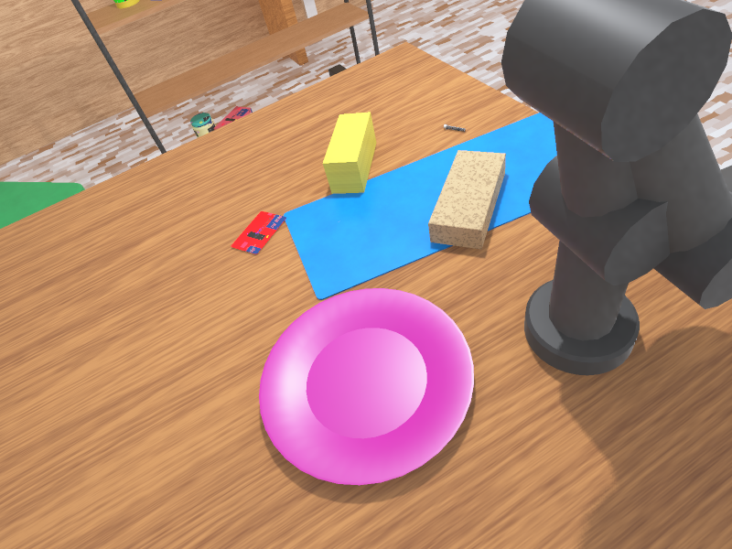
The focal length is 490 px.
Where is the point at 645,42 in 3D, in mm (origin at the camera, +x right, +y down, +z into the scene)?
(146, -121, 257)

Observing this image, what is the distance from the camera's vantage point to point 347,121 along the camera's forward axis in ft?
2.755

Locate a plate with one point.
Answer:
(366,386)

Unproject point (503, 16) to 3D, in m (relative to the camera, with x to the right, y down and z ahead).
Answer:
(0.710, -1.328, 2.537)

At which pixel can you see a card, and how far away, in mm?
[258, 232], 788 mm

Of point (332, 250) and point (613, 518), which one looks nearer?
point (613, 518)

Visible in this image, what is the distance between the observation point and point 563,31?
0.295m

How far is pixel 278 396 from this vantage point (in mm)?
576

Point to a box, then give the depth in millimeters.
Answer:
(468, 199), 693 millimeters

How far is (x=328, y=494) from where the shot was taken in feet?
1.660

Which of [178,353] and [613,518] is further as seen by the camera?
[178,353]

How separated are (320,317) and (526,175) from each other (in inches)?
15.39

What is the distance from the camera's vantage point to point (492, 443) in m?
0.509

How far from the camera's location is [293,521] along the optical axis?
49.6cm

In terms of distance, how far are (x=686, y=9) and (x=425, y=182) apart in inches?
21.33

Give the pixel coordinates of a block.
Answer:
[350, 153]

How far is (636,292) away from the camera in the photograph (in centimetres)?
59.4

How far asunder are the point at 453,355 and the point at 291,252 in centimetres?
30.9

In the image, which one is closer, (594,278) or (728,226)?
(728,226)

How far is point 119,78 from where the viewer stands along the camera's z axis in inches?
53.30

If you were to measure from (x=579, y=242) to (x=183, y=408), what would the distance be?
1.596ft
